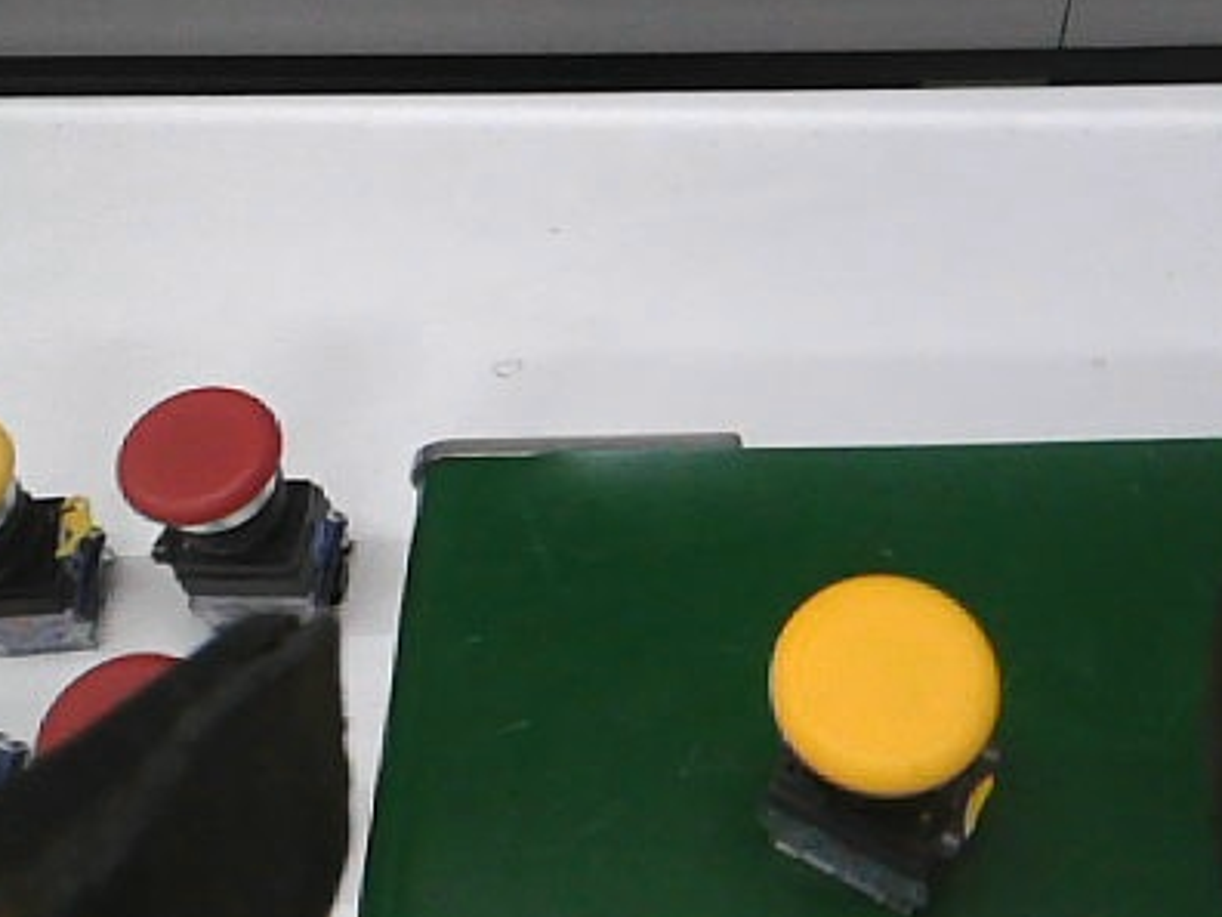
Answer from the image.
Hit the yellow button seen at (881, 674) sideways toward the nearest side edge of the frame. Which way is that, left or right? right
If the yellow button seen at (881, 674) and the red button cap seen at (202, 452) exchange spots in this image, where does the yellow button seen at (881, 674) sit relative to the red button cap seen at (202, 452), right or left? left
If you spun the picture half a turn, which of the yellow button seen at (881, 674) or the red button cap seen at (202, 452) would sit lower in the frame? the red button cap
